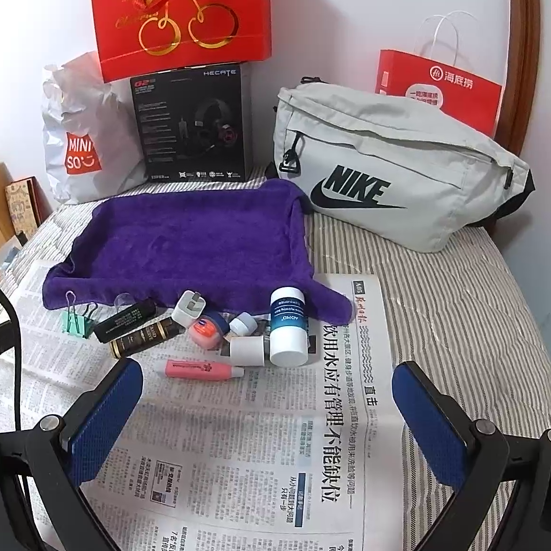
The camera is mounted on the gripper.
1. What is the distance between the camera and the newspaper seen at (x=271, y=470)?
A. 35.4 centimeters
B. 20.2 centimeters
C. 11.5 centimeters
B. 20.2 centimeters
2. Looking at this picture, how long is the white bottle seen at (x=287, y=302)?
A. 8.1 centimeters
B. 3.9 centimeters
A. 8.1 centimeters
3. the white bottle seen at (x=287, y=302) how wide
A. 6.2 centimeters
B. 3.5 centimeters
B. 3.5 centimeters
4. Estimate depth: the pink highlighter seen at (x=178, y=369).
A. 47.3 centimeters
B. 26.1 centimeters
B. 26.1 centimeters
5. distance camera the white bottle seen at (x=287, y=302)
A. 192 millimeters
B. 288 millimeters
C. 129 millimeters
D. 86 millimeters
B. 288 millimeters
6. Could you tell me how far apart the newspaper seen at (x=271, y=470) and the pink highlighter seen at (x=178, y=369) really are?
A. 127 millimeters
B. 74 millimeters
A. 127 millimeters
